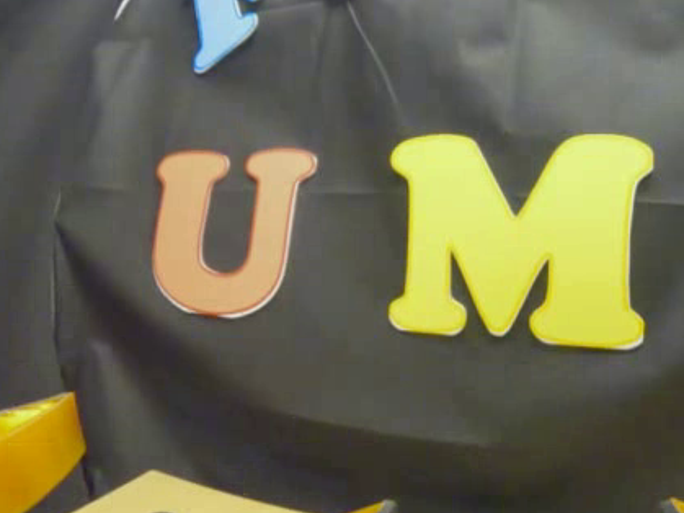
the surface at column 151, row 507 camera depth	72.7 cm
camera depth of the surface at column 640, row 319	52.7 cm
the surface at column 498, row 280 distance to camera	61.4 cm
less depth (the surface at column 335, row 423 vs the surface at column 151, row 272)	The surface at column 335, row 423
sensor-to-surface at column 397, row 43 distance	70.5 cm
the surface at column 529, row 8 depth estimate	61.6 cm
the surface at column 498, row 280 → the surface at column 529, row 8 length	41.3 cm
spatial distance the surface at column 640, row 319 to the surface at column 335, row 423	43.8 cm
